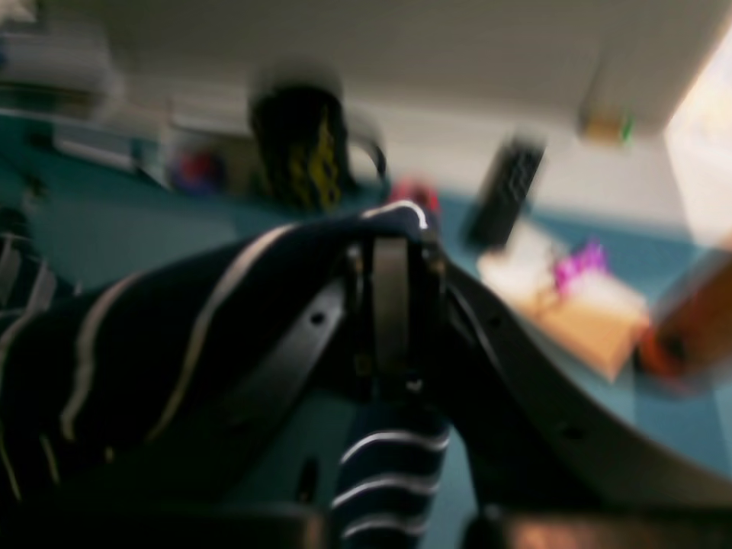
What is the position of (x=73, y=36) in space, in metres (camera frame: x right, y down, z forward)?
(-0.369, -0.303, 0.564)

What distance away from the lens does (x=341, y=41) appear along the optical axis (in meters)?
0.495

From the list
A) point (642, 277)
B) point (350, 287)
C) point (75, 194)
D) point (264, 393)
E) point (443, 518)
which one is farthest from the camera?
point (75, 194)

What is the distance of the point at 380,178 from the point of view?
43.4 cm

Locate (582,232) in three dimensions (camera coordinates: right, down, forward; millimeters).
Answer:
(219, -42, 402)

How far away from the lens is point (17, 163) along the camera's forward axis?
0.484 meters

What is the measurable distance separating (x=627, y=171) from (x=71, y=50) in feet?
2.275

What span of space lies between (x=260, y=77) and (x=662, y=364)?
1.797 feet

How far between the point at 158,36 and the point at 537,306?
0.554 metres

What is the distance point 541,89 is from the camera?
0.479 meters

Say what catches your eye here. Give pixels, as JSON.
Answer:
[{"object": "t-shirt", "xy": [107, 344]}]

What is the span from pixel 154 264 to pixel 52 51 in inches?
14.43

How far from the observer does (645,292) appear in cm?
36.3

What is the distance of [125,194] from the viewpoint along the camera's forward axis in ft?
1.502

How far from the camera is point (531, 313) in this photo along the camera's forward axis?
14.11 inches

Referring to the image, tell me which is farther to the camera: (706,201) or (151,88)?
(151,88)

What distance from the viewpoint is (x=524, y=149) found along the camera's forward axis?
0.459 metres

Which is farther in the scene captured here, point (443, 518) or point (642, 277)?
point (642, 277)
